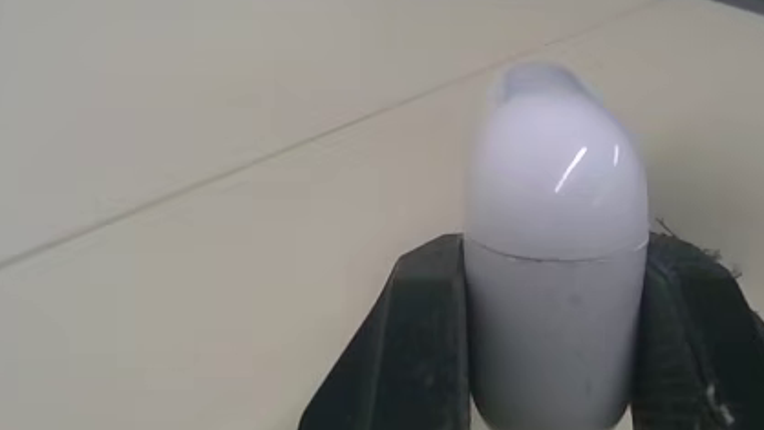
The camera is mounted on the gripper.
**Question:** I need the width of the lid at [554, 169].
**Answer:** 1.8 cm

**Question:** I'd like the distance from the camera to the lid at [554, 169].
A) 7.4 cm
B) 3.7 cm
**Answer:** A

